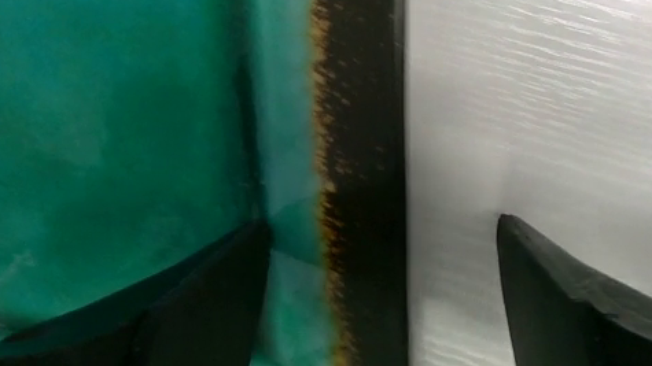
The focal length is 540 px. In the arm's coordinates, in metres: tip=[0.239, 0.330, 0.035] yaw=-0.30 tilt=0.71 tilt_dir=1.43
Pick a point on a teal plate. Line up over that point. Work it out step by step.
Teal plate: pixel (154, 71)
Going straight down, the gripper lands at: (383, 231)
Gap right in the picture ≈ -0.057 m
Gap up in the picture ≈ 0.044 m
Picture right, in the arm's axes = (cos(yaw), sin(yaw)) = (cos(-0.30), sin(-0.30)) = (0.955, -0.296)
Picture up, in the arm's axes = (-sin(yaw), cos(yaw)) = (0.296, 0.955)
Move = gap right × picture right + gap up × picture up = -0.057 × (0.955, -0.296) + 0.044 × (0.296, 0.955) = (-0.041, 0.059) m
Goal = tip + move = (0.239, 0.330) + (-0.041, 0.059) = (0.198, 0.389) m
Distance to move = √((-0.041)² + 0.059²) = 0.072 m
Lined up already (within 0.02 m)? 0.072 ≥ 0.02, so no
